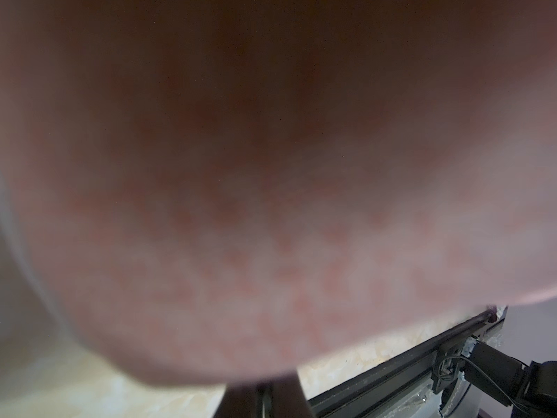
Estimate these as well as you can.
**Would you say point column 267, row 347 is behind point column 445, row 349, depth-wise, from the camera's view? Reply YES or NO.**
NO

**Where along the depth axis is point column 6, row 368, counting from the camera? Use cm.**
approx. 7.7 centimetres

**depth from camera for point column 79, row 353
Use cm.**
approx. 9.0 centimetres

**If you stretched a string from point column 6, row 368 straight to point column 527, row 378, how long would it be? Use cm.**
approx. 55.5 centimetres

